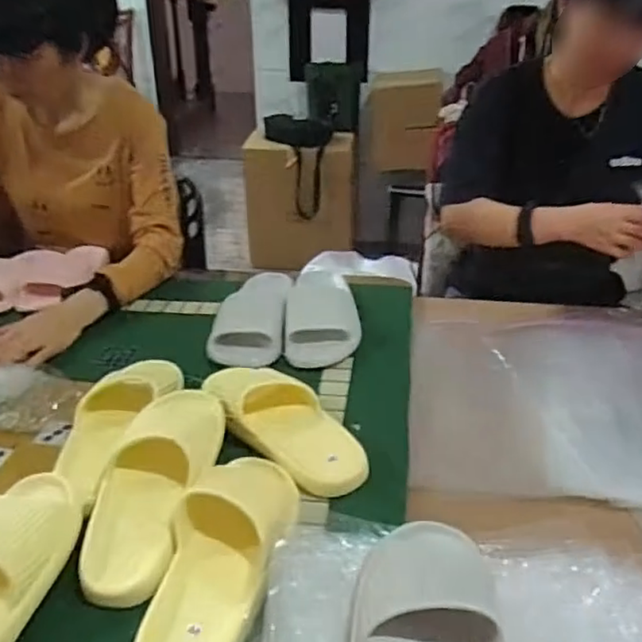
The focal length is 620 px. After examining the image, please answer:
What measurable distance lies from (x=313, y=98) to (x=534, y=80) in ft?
4.750

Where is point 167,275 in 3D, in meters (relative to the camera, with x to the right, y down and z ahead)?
(-0.262, -0.078, 1.054)

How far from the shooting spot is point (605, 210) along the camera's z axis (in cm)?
90.5

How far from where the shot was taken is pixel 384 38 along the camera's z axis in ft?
7.295

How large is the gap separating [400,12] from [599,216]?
1580mm

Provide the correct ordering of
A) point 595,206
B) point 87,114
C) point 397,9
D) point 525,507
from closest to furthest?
point 525,507 → point 595,206 → point 87,114 → point 397,9

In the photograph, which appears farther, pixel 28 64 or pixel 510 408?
pixel 28 64

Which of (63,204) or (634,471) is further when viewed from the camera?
(63,204)

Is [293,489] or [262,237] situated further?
[262,237]

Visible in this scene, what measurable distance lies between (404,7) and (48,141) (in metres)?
1.554

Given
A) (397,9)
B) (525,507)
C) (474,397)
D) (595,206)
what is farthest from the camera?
(397,9)

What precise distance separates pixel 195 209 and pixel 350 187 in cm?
103.7

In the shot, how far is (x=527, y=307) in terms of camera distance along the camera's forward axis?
1.101 m

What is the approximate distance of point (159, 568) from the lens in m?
0.553

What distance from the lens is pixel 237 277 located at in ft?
3.758

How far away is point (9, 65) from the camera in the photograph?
2.960 feet

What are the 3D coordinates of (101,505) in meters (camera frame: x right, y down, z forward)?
(-0.213, 0.179, 0.599)

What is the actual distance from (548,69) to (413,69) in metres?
1.363

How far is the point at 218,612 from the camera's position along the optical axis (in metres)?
0.524

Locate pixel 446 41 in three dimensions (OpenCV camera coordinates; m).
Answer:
(0.454, -1.006, 2.231)

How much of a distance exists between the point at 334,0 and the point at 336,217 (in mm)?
739

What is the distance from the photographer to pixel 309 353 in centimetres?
85.7

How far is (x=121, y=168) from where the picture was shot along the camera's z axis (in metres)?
1.072
